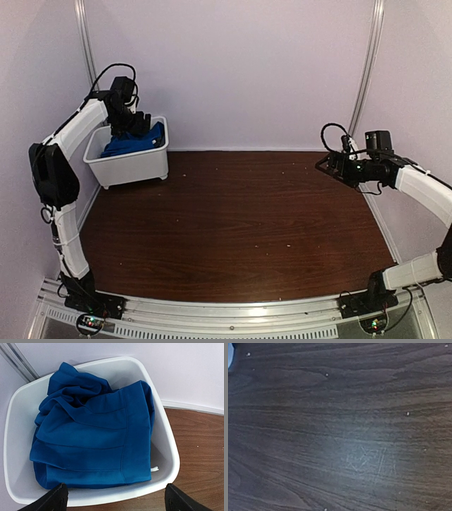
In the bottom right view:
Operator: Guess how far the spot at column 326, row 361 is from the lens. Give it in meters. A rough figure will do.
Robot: Estimated at 0.42 meters.
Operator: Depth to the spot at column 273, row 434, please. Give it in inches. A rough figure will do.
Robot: Close to 18 inches.
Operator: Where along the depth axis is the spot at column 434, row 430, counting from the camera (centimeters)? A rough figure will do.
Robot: 29 centimeters or so.
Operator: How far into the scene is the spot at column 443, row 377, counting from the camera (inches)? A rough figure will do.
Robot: Depth: 12 inches.
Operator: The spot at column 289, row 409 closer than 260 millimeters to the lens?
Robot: no
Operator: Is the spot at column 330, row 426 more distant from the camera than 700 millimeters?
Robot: no
